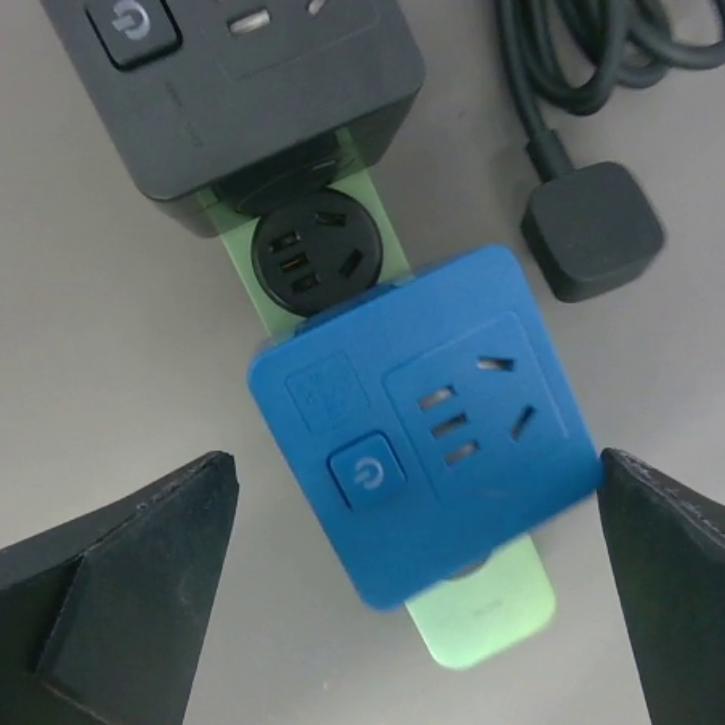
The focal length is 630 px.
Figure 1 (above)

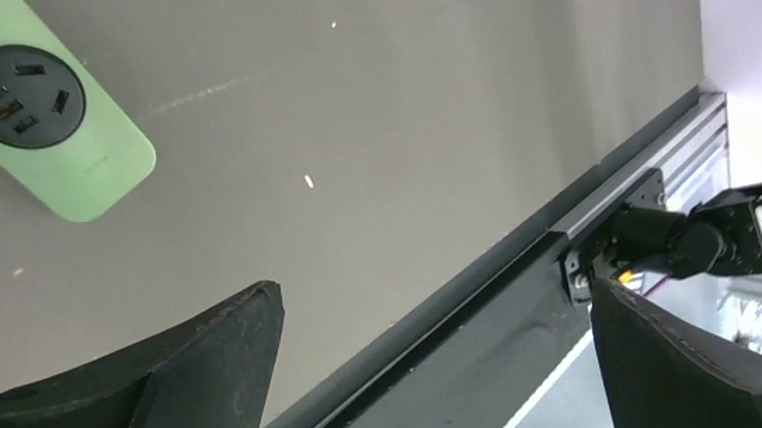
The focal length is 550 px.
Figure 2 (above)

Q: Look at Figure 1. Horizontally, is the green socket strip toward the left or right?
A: right
